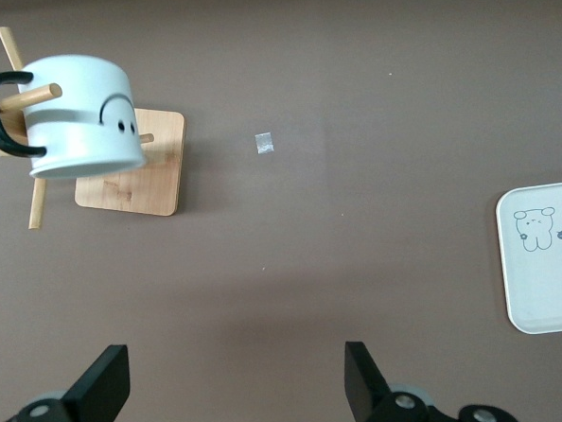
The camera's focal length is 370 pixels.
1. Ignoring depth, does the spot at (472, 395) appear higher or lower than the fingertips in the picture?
Lower
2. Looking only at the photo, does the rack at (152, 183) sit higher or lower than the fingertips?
Higher
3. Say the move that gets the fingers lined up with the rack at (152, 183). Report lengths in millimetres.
Left: 159 millimeters, then up: 73 millimeters
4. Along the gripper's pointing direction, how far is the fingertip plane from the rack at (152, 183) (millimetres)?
Roughly 409 millimeters
